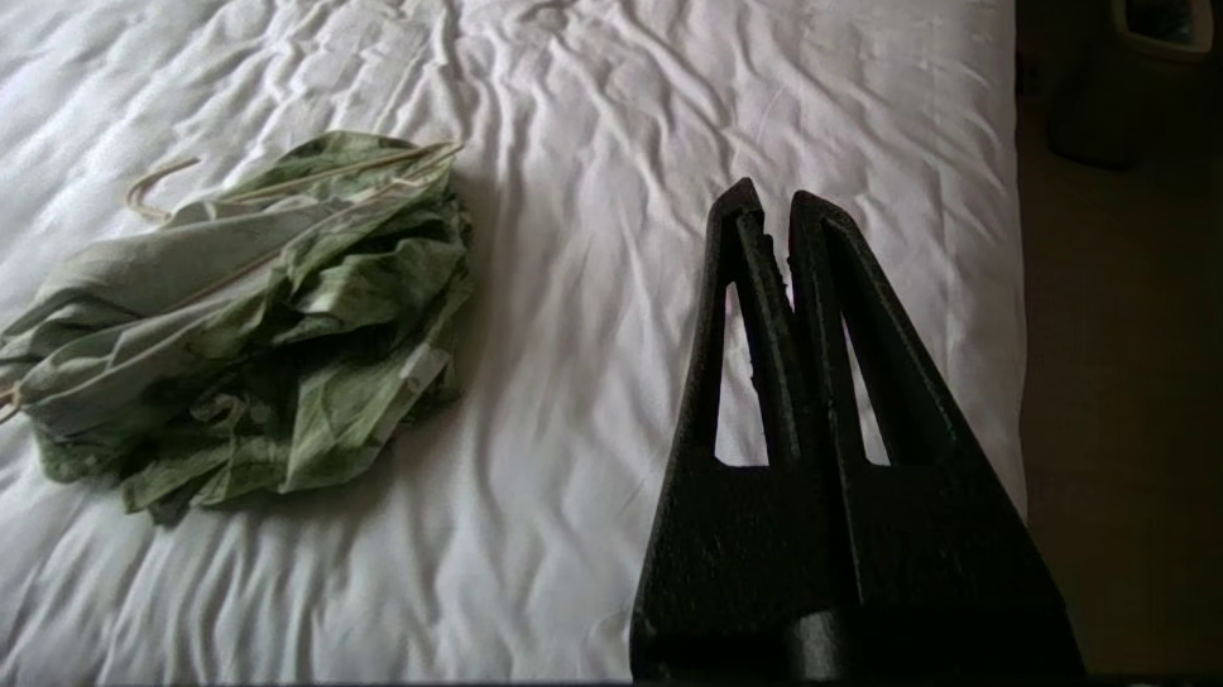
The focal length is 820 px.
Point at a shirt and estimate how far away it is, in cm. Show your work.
Pixel: (267, 334)
Edge pixels: (152, 229), (280, 494)
Span in pixels = √((280 − 152)² + (494 − 229)²) = 294 px
Real span ≈ 20.2 cm
Distance = focal length × real span / span in pixels = 820 × 20.2 / 294 = 56.3 cm
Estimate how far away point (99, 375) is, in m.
0.50
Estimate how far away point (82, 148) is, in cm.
72.5
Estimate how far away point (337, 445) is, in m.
0.53
